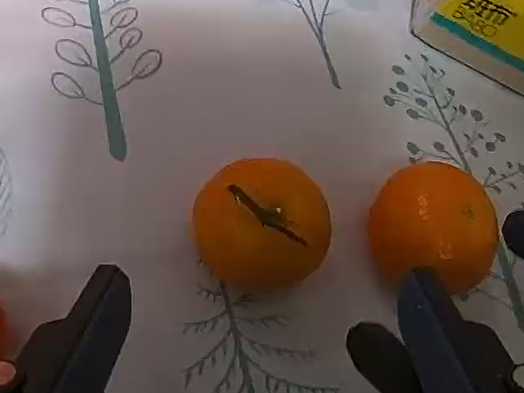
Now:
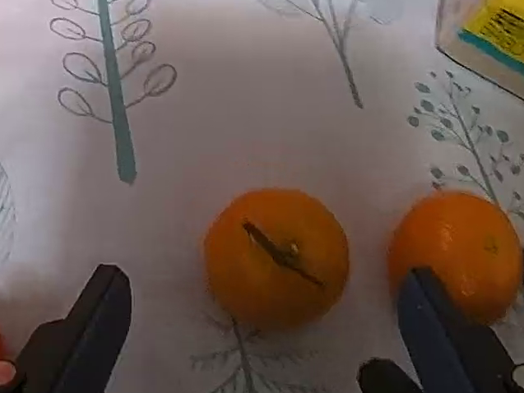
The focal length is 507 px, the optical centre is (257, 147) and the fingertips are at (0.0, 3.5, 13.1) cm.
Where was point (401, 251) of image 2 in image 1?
[381, 221]
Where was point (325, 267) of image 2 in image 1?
[308, 228]
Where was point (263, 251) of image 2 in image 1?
[249, 212]
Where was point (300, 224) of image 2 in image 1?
[283, 188]
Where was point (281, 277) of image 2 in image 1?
[267, 238]
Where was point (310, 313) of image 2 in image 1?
[296, 274]
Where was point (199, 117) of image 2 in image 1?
[185, 98]
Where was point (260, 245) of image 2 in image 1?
[246, 206]
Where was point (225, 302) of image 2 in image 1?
[214, 267]
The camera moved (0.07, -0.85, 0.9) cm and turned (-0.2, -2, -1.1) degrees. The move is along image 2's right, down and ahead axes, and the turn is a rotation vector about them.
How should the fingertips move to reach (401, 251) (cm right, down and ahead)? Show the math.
In image 1: (381, 221)
Lens distortion: too large to triangulate
Depth by eye ≈ 14.8 cm
Right of the camera ≈ 4.4 cm
Down from the camera ≈ 3.2 cm
From the fingertips = (right, down, depth) - fingertips = (4.4, 3.2, 14.8) - (0.0, 3.5, 13.1) = (4.4, -0.3, 1.7) cm
Between the fingers? no
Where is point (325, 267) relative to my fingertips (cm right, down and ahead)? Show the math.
In image 1: (308, 228)
Lens distortion: small
Without the rotation = (308, 228) rotated by (0.2, 2, 1.1) degrees = (324, 228)
Disparity in y = 228 - 267 = -39 px
Pixels from centre = 228 - 147 = 81 px
Depth = (focal length × move down - pixels from centre × move ahead) / disparity = (507 × (-0.85) - 81 × 0.9) / (-39) = (-430.95 - 72.9) / (-39) = -503.85 / (-39) = 12.9 cm
Right of the camera = (x - centre x) × depth / focal length = (325 - 257) × 12.9 / 507 = 1.7 cm
Down from the camera = (y - centre y) × depth / focal length = (267 - 147) × 12.9 / 507 = 3.1 cm
From the fingertips = (right, down, depth) - fingertips = (1.7, 3.1, 12.9) - (0.0, 3.5, 13.1) = (1.7, -0.4, -0.2) cm
Between the fingers? yes
